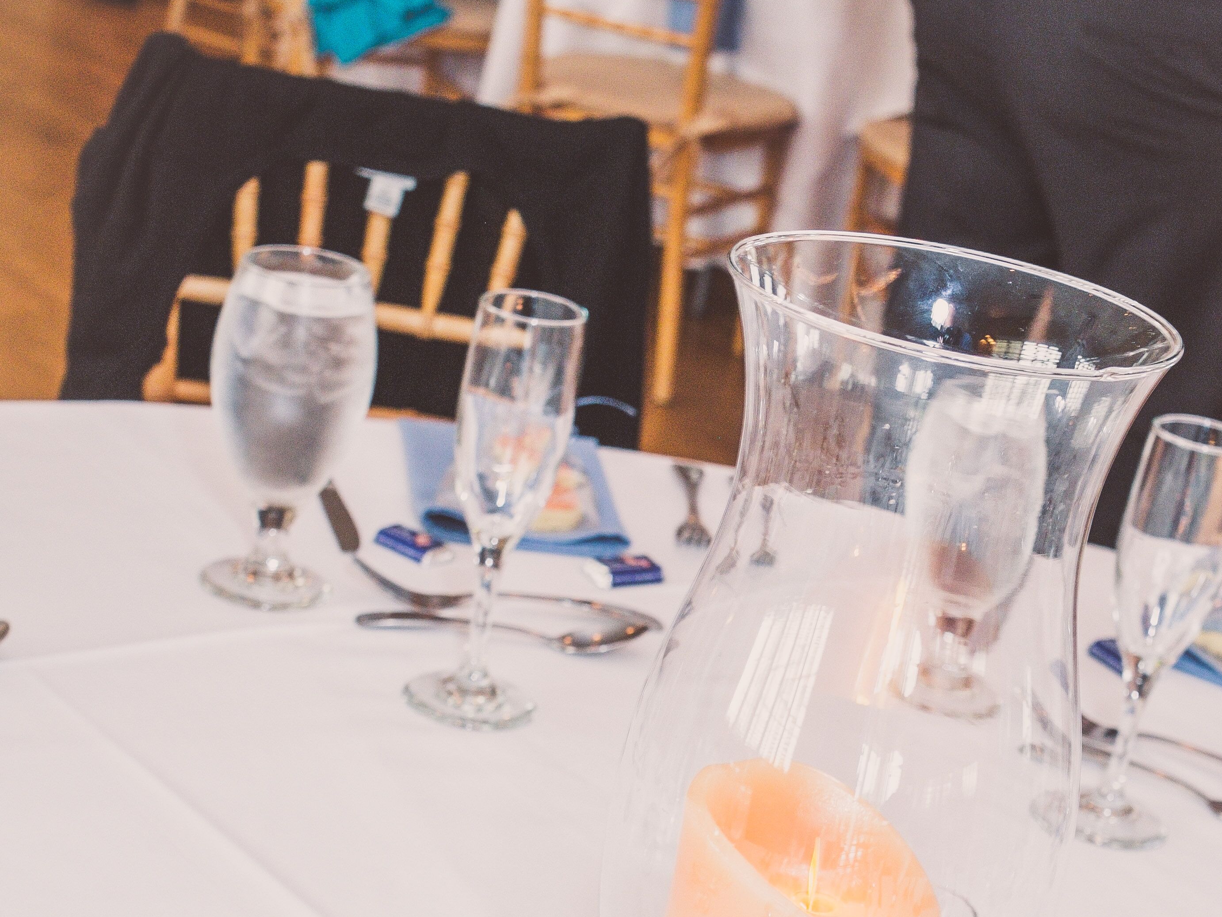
* **length estimate for the stemmed wine glass at (1165, 588):** 156 millimeters
* **Euclidean distance the glass hurricane vase at (842, 807) to the stemmed wine glass at (1165, 588):** 404 millimeters
* **deeper object, the stemmed wine glass at (1165, 588) vs the glass hurricane vase:** the stemmed wine glass
